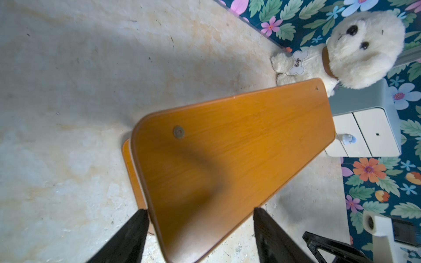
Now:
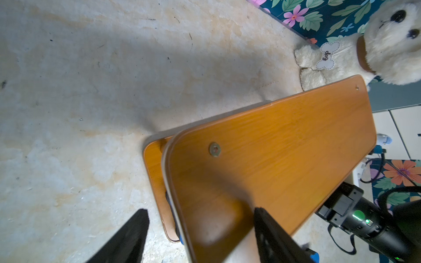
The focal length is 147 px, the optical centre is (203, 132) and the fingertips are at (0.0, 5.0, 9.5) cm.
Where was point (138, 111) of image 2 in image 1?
[117, 107]
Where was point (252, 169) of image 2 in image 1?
[214, 151]
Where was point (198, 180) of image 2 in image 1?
[162, 158]
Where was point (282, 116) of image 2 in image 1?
[244, 108]
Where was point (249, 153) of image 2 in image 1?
[212, 137]
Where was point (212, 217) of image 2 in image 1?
[176, 189]
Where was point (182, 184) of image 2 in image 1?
[147, 159]
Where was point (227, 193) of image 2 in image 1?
[190, 171]
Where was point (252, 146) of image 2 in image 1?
[214, 132]
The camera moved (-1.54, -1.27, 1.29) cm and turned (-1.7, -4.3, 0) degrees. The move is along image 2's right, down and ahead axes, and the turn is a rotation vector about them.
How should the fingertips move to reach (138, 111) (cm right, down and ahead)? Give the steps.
Same point in image 1: (117, 107)
Lens distortion: small
Without the rotation = (117, 107) rotated by (1.7, 4.3, 0) degrees = (131, 104)
Parallax in x = 131 - 138 = -7 px, too small to triangulate
Depth by eye ~ 20.6 cm
Right of the camera ~ -9.2 cm
Down from the camera ~ -2.8 cm
Offset = (right, down, depth) - fingertips = (-9.2, -2.8, 20.6) - (0.0, 5.0, 9.5) = (-9.2, -7.8, 11.1) cm
Between the fingers? no
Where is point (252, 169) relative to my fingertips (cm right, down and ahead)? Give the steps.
Same point in image 1: (214, 151)
Lens distortion: small
Without the rotation = (214, 151) rotated by (1.7, 4.3, 0) degrees = (225, 147)
Parallax in x = 225 - 252 = -27 px
Pixels from centre = 225 - 203 = 22 px
Depth = (focal length * move right - pixels from centre * move ahead) / parallax = (147 * (-1.54) - 22 * 1.29) / (-27) = (-226.38 - 28.38) / (-27) = -254.76 / (-27) = 9.4 cm
Right of the camera ~ 3.1 cm
Down from the camera ~ 2.2 cm
Offset = (right, down, depth) - fingertips = (3.1, 2.2, 9.4) - (0.0, 5.0, 9.5) = (3.1, -2.8, -0.1) cm
Between the fingers? no
